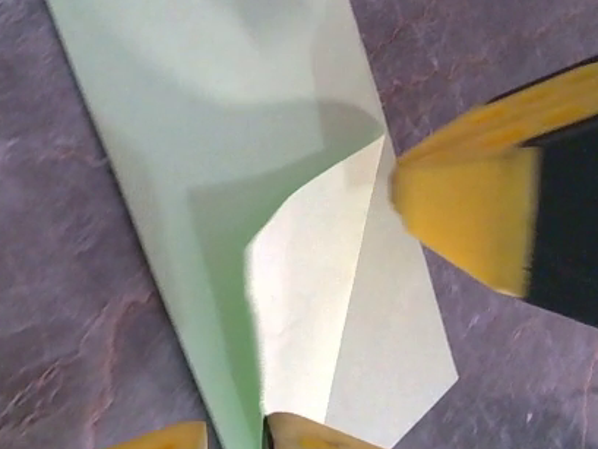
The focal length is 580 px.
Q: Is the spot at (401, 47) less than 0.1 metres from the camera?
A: no
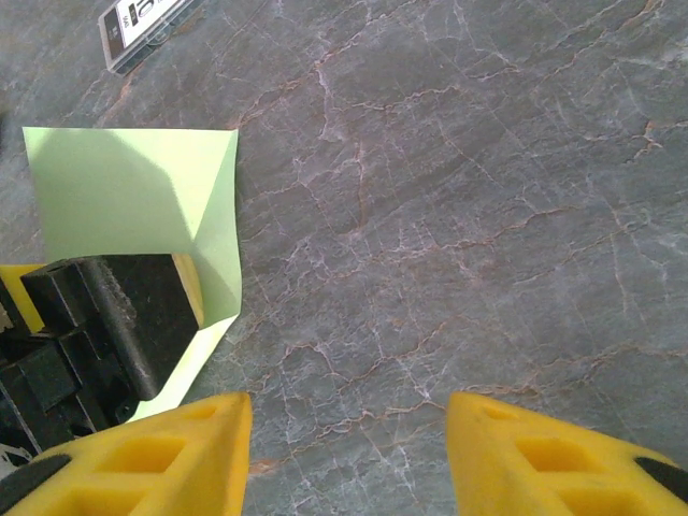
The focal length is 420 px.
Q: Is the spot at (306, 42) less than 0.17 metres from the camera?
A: no
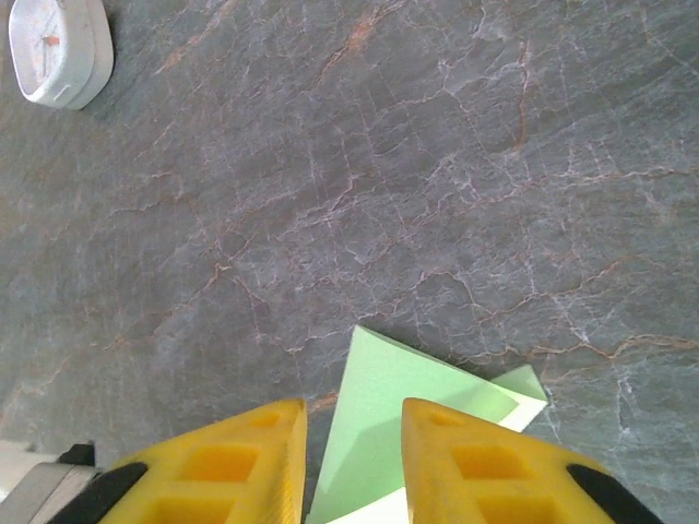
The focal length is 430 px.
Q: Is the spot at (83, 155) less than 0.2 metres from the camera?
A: no
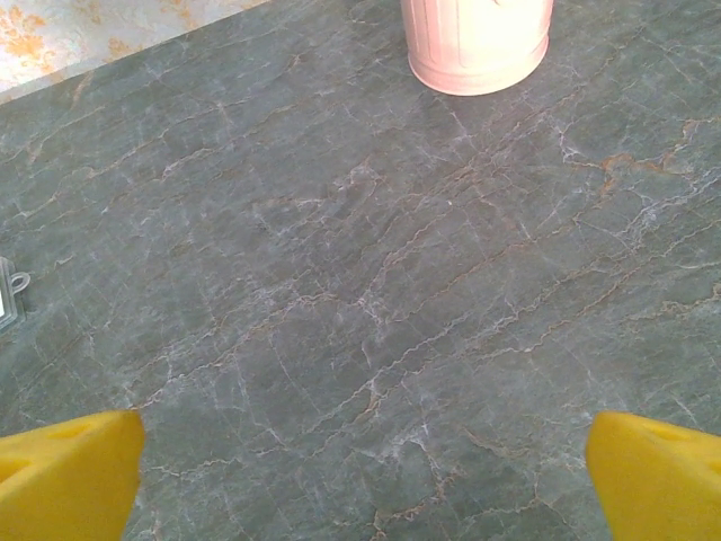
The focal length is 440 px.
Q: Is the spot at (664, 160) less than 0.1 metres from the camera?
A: no
